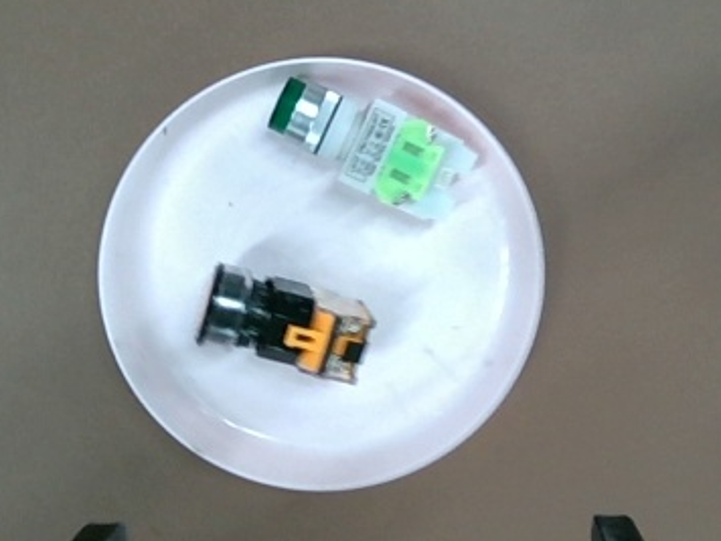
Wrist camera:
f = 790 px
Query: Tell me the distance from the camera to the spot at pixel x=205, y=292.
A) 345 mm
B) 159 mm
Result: A)
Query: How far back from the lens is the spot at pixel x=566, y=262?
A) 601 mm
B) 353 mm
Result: B)
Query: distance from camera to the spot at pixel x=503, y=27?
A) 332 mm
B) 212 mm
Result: A)
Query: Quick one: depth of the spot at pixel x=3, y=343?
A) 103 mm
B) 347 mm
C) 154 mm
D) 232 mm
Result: B)
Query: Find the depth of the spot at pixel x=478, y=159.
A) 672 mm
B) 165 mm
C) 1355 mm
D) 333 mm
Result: D)
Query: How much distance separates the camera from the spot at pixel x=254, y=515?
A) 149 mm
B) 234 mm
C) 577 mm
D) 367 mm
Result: D)
